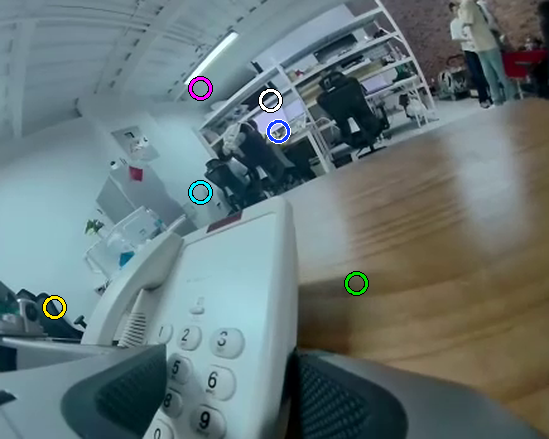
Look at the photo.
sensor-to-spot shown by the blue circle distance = 9.6 feet
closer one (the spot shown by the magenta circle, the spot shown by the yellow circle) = the spot shown by the yellow circle
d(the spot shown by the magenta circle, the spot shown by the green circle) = 15.6 feet
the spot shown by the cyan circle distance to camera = 9.6 feet
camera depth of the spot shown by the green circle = 0.5 feet
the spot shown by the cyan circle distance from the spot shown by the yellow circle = 8.2 feet
